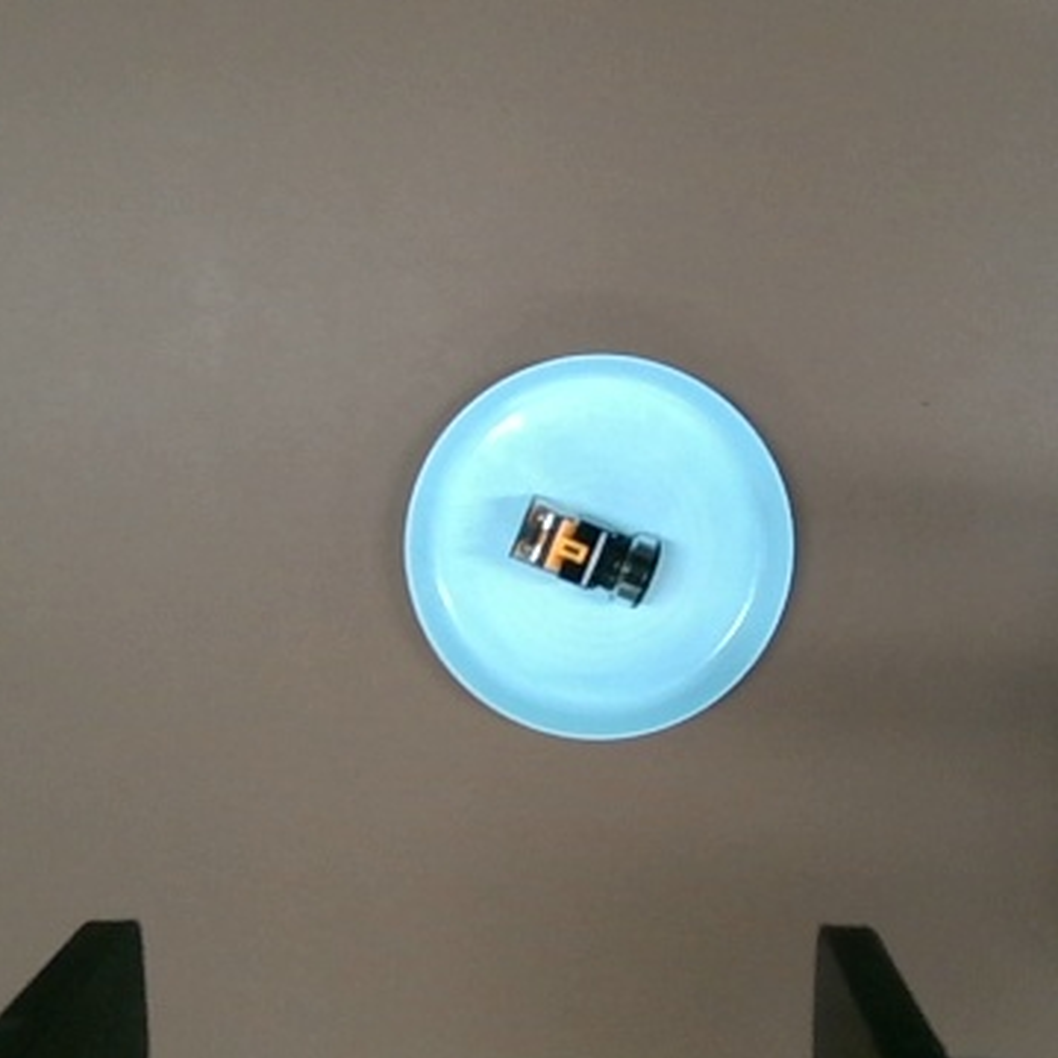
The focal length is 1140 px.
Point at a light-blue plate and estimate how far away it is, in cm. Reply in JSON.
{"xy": [633, 442], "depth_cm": 54.9}
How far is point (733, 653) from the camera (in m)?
0.557
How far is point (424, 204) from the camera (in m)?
0.548
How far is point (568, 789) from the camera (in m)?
0.581
